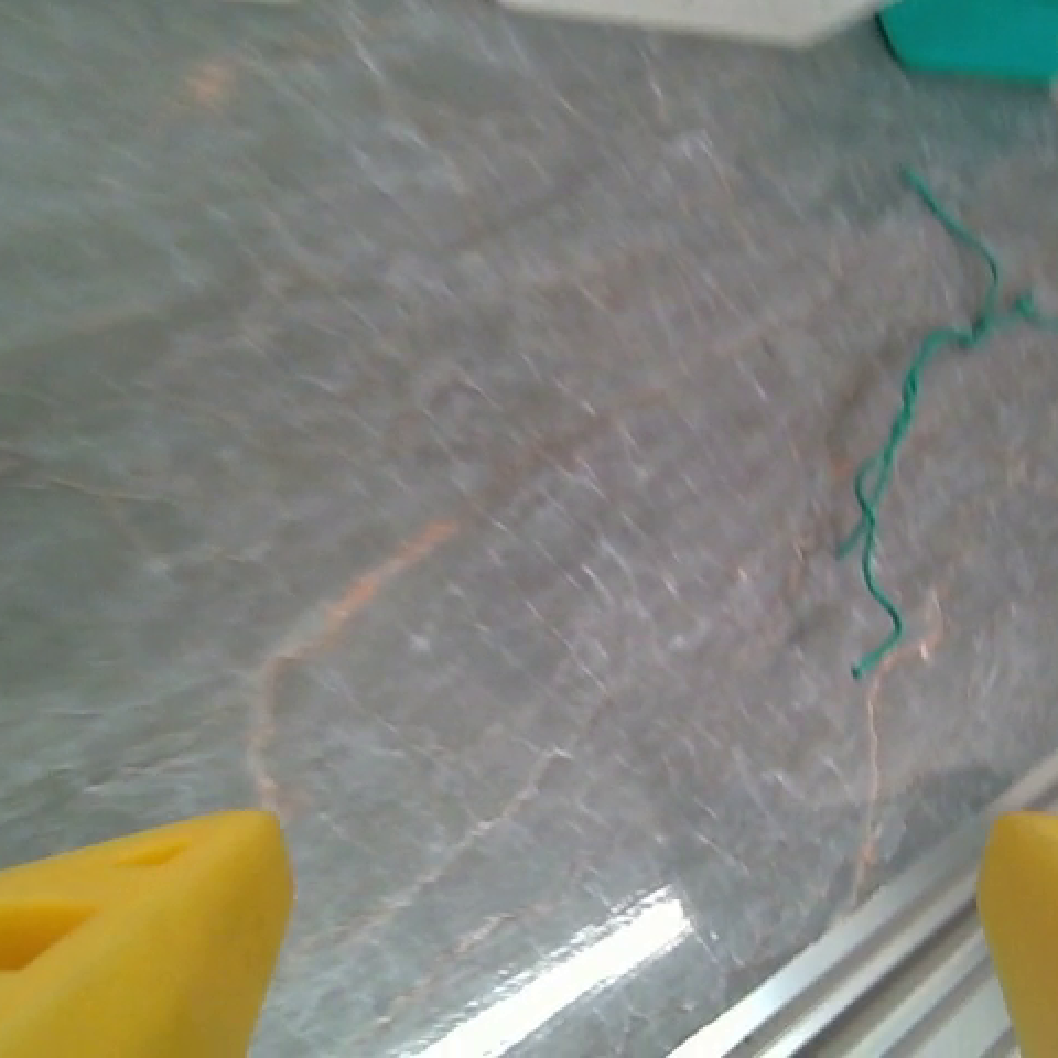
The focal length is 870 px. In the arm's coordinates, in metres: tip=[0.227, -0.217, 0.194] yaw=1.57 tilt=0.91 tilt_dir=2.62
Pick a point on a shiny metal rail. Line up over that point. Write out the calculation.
Shiny metal rail: pixel (900, 979)
Spot straight below the gripper: (290, 821)
Offset right in the image ≈ 0.233 m
Offset up in the image ≈ -0.064 m
Image right, in the arm's axes = (cos(yaw), sin(yaw)) = (cos(1.57), sin(1.57)) = (0.001, 1.000)
Image up, in the arm's axes = (-sin(yaw), cos(yaw)) = (-1.000, 0.001)
Move = offset right * image right + offset up * image up = 0.233 * (0.001, 1.000) + (-0.064) * (-1.000, 0.001) = (0.064, 0.233) m
Target = tip + move = (0.227, -0.217) + (0.064, 0.233) = (0.291, 0.016) m
Distance to move = sqrt(0.064^2 + 0.233^2) = 0.242 m
Already lined up (within 0.02 m)? 0.242 >= 0.02, so no
